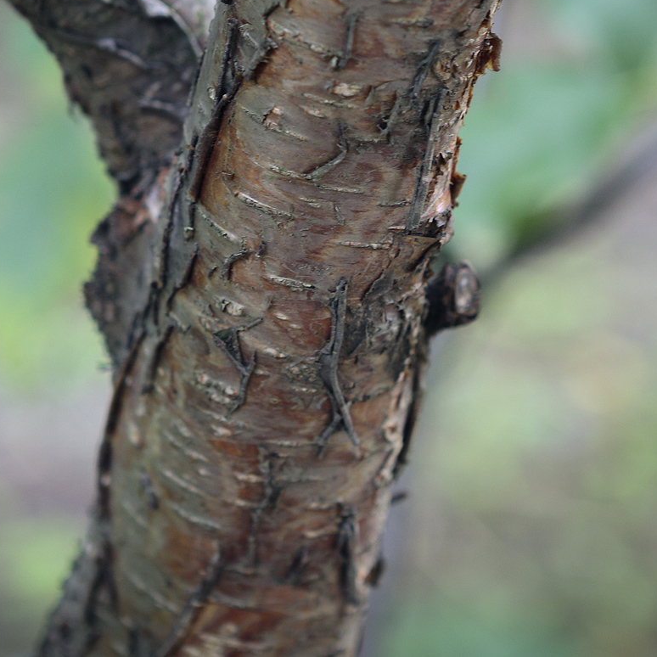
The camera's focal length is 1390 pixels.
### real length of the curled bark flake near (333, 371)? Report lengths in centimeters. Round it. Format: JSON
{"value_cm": 3}

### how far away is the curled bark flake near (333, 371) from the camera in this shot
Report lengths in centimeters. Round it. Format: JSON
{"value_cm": 22}

